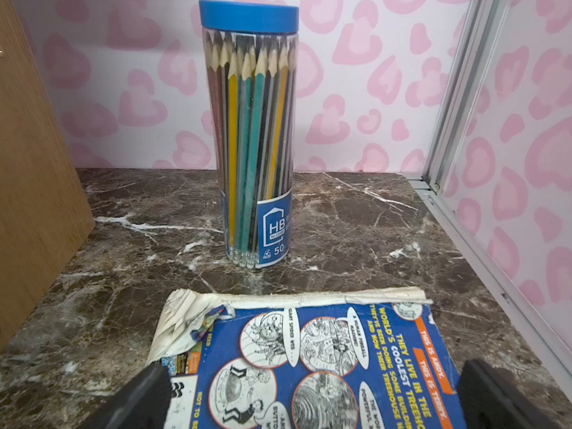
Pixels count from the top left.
Along the camera's viewing axis, the point at (524, 125) is thirty-four centimetres out.
The point at (178, 165) is more remote from the camera than the point at (169, 386) by forty centimetres.
Seen from the camera, of the point at (169, 247) and the point at (465, 54) the further one is the point at (465, 54).
The point at (392, 248) is at a depth of thirty-three centimetres.
The photo places the point at (500, 163) at a depth of thirty-eight centimetres.
The direct distance between the point at (178, 165) and the point at (169, 247) works out to twenty-one centimetres.
